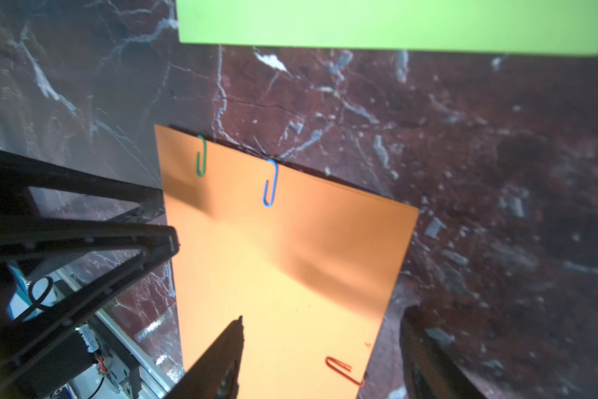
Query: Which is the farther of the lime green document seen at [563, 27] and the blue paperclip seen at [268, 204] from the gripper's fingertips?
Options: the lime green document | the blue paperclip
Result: the lime green document
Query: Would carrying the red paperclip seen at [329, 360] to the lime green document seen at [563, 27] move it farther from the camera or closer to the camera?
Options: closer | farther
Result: closer
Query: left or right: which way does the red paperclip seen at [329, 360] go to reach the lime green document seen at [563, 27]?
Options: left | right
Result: right
